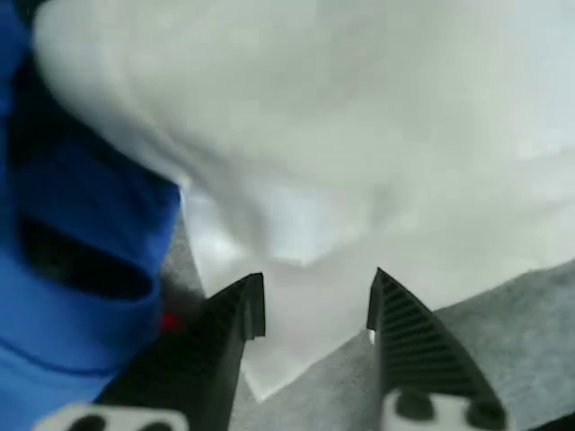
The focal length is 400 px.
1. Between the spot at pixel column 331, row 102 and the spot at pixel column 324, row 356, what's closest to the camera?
the spot at pixel column 331, row 102
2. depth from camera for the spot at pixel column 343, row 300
17.2 centimeters
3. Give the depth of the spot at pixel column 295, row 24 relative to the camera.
11.0 centimeters
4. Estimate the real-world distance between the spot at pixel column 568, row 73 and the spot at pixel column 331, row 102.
7.3 centimeters
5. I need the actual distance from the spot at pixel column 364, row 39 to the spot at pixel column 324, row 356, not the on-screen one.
14.0 centimeters
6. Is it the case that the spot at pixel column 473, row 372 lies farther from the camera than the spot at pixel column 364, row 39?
no
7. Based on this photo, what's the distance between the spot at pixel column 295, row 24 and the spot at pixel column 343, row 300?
11.0 centimeters
